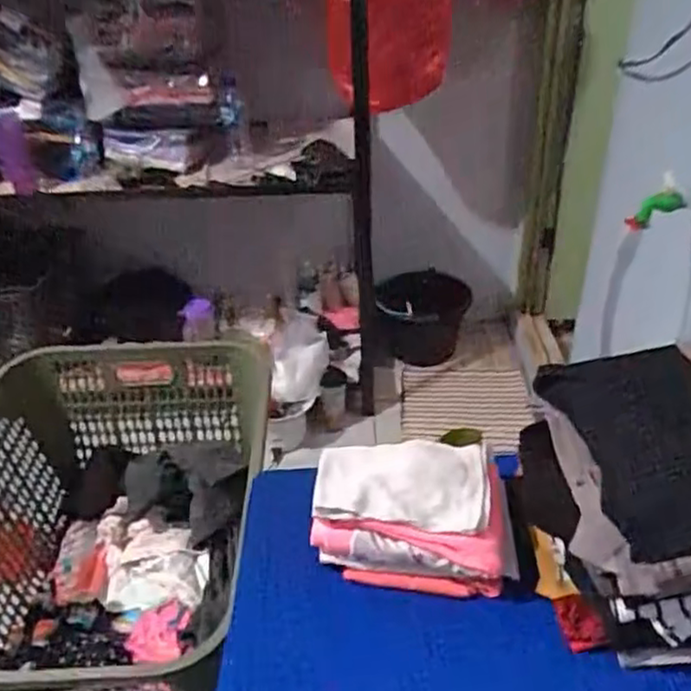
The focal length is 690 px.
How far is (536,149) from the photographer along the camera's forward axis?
6.642 ft

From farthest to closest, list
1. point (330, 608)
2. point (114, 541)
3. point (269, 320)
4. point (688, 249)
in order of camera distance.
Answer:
point (269, 320), point (114, 541), point (688, 249), point (330, 608)

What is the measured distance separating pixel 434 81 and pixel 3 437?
3.907 feet

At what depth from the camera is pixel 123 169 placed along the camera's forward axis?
1.70m

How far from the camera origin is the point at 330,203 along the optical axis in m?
1.84

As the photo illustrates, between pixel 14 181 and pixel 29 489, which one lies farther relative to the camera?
pixel 14 181

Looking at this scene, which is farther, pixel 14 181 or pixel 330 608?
pixel 14 181

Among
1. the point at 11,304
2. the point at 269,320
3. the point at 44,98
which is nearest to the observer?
the point at 44,98

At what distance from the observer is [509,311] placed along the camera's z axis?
98.37 inches

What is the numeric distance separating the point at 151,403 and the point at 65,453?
7.00 inches

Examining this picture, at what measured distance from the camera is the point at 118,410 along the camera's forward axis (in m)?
1.19

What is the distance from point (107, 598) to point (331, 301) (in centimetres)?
134.6

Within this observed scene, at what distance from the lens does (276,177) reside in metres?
1.76

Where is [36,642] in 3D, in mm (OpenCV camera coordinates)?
(-433, 417, 972)

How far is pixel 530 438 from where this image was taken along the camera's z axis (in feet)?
2.46

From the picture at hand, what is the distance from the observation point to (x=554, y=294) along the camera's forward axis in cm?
234.2

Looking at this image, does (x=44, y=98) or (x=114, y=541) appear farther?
(x=44, y=98)

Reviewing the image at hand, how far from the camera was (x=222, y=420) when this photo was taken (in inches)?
46.21

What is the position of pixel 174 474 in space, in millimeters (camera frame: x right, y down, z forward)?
(-267, 201, 1082)

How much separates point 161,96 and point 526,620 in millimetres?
1419

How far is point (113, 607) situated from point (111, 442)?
0.900 feet

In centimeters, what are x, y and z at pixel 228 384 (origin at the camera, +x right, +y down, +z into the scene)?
(-19.3, 6.5, 113.8)

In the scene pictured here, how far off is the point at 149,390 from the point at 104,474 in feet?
0.58
